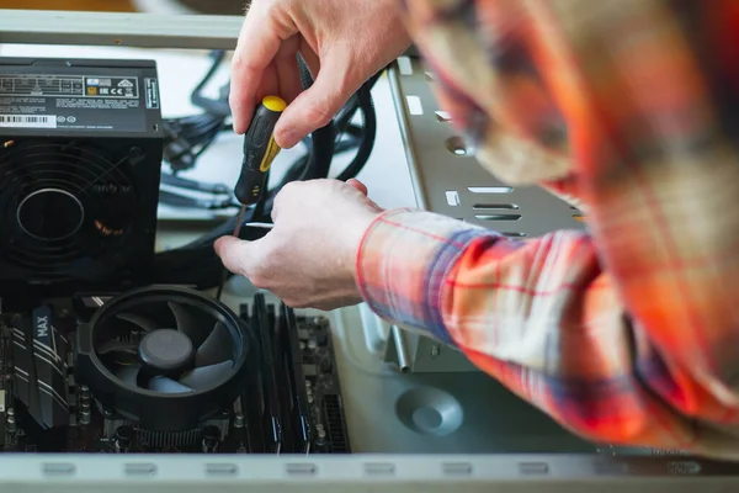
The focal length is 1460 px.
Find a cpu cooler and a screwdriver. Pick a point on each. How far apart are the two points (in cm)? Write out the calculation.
Cpu cooler: pixel (165, 356), depth ≈ 92.9 cm
Screwdriver: pixel (255, 160), depth ≈ 96.3 cm
Gap in the image plane ≈ 13.8 cm
Depth gap = 96.3 − 92.9 = 3.4 cm
Distance = √(gap in the image plane² + depth gap²) = √(13.8² + 3.4²) = 14.2 cm
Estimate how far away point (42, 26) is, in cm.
107.5
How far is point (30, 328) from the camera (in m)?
0.962
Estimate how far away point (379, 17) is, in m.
0.949
